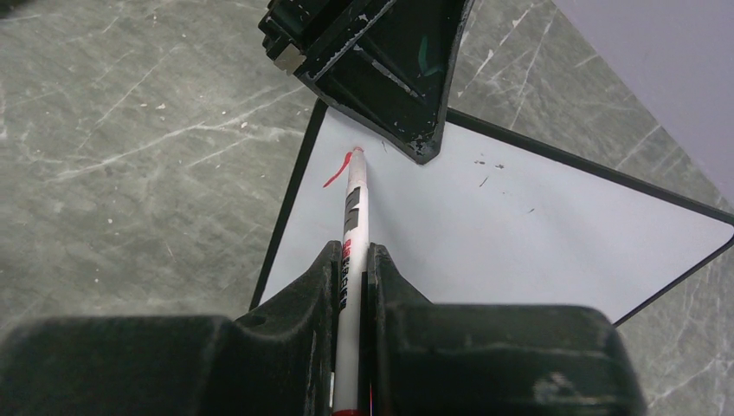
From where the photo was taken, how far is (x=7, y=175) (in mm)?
267

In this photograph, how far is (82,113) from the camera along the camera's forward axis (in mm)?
292

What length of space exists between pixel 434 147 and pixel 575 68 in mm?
456

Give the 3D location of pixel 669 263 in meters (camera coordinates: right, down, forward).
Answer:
(0.216, 0.041, 0.271)

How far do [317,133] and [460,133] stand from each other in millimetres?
73

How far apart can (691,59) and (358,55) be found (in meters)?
0.575

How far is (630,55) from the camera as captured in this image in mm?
536

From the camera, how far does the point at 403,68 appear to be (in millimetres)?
150

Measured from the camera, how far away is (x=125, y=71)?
1.015 ft

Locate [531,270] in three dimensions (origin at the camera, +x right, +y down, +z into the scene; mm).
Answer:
(113, 46, 268)

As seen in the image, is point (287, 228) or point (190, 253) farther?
point (190, 253)

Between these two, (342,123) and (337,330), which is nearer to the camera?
(337,330)

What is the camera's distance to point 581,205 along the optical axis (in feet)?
0.756

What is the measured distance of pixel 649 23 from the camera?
0.494 metres

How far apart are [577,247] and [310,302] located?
226 mm

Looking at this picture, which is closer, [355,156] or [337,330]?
[337,330]

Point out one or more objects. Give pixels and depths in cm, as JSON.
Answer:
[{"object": "white marker", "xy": [353, 217], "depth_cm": 15.1}, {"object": "short red stroke", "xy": [338, 174], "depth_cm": 20.0}]

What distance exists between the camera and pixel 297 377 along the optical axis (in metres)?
0.060
